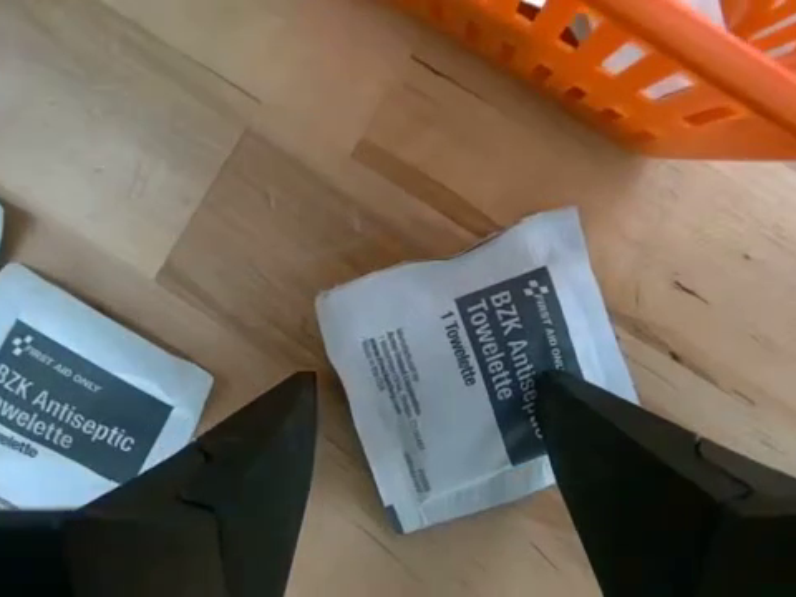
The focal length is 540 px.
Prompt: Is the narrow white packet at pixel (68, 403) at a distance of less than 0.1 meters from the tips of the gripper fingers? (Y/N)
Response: Y

